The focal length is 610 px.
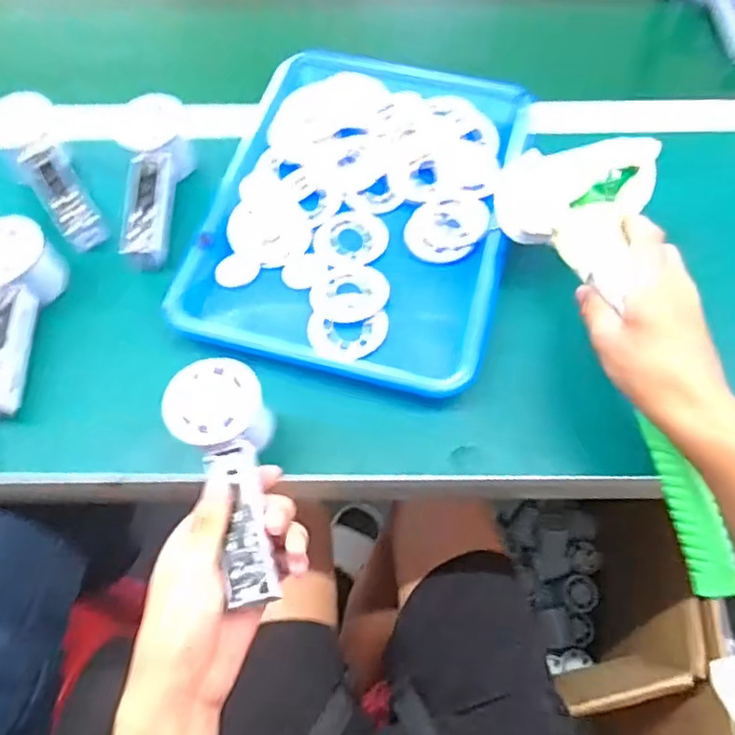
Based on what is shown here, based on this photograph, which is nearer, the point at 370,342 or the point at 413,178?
the point at 370,342

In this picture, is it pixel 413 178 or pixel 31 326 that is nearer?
pixel 31 326

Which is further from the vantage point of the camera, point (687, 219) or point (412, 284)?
point (687, 219)

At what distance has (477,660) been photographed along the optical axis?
0.583 meters

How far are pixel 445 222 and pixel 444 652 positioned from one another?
1.357 ft

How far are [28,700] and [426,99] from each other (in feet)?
2.108

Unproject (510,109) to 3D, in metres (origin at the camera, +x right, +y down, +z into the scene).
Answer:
(0.137, -0.246, 0.582)

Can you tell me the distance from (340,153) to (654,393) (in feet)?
1.144

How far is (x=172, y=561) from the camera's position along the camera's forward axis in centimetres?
35.7

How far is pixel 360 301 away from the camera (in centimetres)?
50.3

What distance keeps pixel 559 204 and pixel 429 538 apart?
398mm

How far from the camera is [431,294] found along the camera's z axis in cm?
49.7

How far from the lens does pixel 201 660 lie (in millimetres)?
343

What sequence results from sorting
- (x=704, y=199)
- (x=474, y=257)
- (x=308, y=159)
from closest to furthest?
(x=474, y=257)
(x=308, y=159)
(x=704, y=199)

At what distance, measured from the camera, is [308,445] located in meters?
0.471

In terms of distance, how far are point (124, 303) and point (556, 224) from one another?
1.215ft

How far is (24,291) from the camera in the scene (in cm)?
48.5

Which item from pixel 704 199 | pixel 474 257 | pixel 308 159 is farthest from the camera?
pixel 704 199

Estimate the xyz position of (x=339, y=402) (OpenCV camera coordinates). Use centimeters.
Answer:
(-2.2, 2.7, 47.5)

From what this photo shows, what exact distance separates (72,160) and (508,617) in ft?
1.908

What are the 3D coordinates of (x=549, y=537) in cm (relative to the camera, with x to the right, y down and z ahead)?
(30.0, 28.0, 100.4)

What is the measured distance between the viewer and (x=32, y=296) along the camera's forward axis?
493 millimetres

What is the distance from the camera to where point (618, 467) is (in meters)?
0.435
